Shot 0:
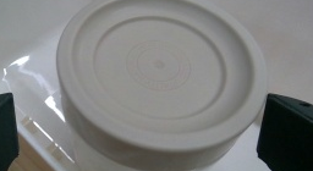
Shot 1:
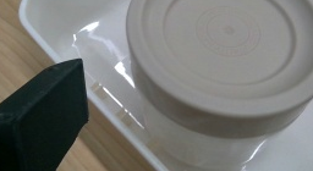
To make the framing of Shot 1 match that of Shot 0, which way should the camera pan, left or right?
Right

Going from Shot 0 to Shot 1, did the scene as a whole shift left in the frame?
No

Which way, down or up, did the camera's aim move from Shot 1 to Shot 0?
Up

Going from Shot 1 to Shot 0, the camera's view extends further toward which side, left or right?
Right

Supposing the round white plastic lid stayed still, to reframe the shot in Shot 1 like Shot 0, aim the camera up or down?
Up

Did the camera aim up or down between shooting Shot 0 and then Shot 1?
Down

